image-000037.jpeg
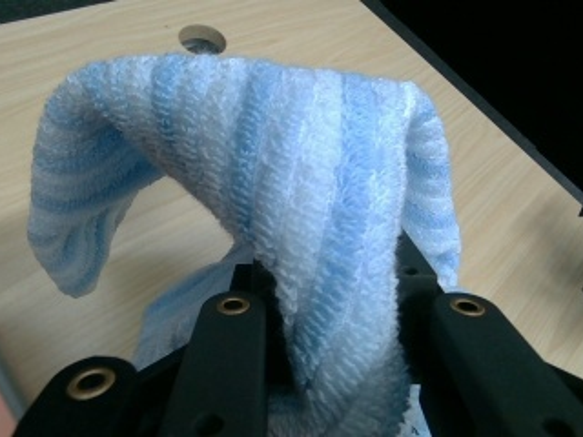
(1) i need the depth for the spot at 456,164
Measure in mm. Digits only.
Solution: 441
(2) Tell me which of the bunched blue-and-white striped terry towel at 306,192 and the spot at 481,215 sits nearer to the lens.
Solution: bunched blue-and-white striped terry towel at 306,192
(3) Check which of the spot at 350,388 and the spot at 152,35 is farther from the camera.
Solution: spot at 152,35
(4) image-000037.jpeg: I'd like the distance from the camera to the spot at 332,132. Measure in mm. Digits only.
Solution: 77
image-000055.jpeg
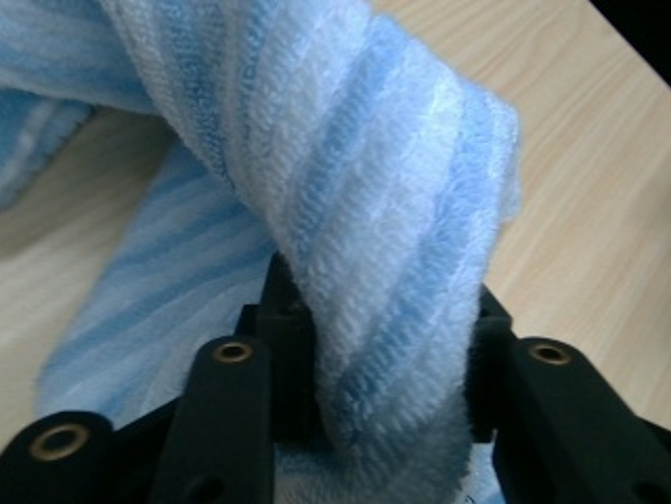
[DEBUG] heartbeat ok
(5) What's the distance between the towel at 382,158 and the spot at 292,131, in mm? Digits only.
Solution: 17
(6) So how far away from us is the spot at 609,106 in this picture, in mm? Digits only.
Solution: 280
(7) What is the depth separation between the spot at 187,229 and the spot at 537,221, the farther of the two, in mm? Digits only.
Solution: 65
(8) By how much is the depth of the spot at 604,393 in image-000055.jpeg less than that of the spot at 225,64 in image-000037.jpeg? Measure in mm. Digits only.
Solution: 21
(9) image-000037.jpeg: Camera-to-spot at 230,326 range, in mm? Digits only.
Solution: 68
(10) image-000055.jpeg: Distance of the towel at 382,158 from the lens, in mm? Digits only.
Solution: 78
